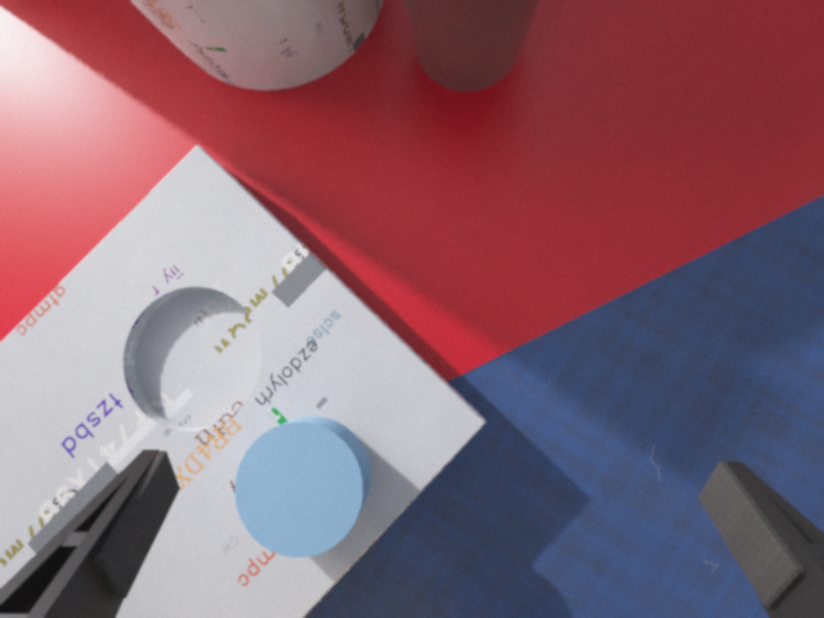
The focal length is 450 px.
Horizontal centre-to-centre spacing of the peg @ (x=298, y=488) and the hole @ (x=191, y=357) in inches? 2 inches.
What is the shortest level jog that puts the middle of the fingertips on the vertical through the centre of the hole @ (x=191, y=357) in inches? 3 inches.
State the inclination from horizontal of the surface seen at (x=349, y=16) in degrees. 85 deg.
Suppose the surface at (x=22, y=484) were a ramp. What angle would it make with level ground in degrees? 0 deg.
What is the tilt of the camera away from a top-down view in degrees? 8 deg.
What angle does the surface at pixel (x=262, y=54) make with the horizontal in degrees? 86 deg.
